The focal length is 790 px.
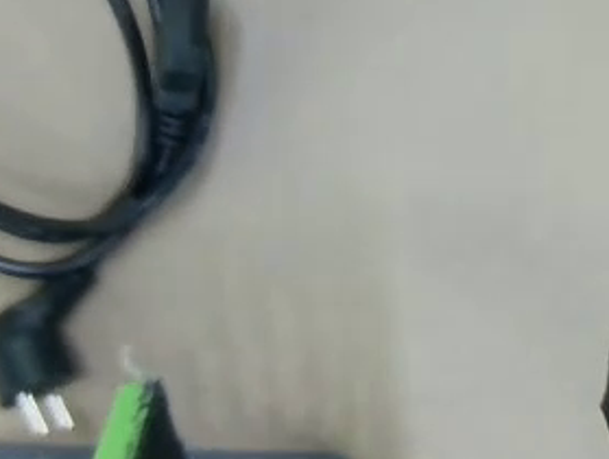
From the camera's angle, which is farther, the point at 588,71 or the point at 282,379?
the point at 282,379

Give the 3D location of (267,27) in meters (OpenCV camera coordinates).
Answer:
(-0.014, -0.072, 0.279)

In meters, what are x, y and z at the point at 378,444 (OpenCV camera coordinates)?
(0.028, 0.086, 0.309)

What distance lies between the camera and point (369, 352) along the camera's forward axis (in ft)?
0.985

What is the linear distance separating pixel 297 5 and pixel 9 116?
128 mm

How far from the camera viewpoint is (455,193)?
10.98 inches

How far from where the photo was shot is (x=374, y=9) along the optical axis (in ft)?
0.885

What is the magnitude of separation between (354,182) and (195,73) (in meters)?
0.069

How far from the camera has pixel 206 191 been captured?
11.74 inches

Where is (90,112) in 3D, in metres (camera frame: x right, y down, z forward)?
(-0.084, -0.045, 0.301)

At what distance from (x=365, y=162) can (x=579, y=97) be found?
80mm

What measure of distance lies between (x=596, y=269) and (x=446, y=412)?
0.263ft

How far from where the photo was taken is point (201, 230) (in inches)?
11.91

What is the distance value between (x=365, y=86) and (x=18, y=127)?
0.143 metres

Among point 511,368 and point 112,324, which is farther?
point 112,324

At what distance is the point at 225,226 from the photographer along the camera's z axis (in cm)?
30.0

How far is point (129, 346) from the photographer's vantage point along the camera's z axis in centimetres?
32.2

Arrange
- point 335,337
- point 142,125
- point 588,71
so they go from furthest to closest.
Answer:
point 335,337, point 142,125, point 588,71

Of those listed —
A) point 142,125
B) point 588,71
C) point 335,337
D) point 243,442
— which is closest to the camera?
point 588,71

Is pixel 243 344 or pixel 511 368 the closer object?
pixel 511 368

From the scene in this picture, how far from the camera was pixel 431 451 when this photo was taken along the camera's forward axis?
1.001ft

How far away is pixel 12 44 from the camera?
302 mm

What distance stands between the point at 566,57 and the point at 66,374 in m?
0.233
